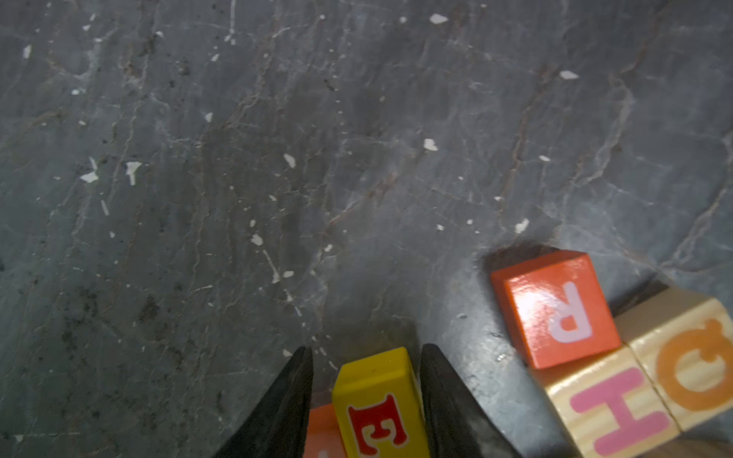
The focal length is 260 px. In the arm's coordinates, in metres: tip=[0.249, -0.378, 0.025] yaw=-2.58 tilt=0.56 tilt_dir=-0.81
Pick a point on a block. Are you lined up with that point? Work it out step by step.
Block: at (393, 437)
Where the gripper would land: (369, 351)
Offset right in the image ≈ 0.011 m
Offset up in the image ≈ -0.015 m
Image right, in the arm's axes = (cos(yaw), sin(yaw)) = (cos(-2.58), sin(-2.58)) = (-0.846, -0.533)
Image up, in the arm's axes = (-sin(yaw), cos(yaw)) = (0.533, -0.846)
Move = offset right · image right + offset up · image up = 0.011 · (-0.846, -0.533) + (-0.015) · (0.533, -0.846) = (-0.017, 0.007) m
New position = tip + move = (0.249, -0.378) + (-0.017, 0.007) = (0.232, -0.371) m
Length of the move = √((-0.017)² + 0.007²) = 0.018 m
Lined up (within 0.02 m)? 0.018 < 0.02, so yes
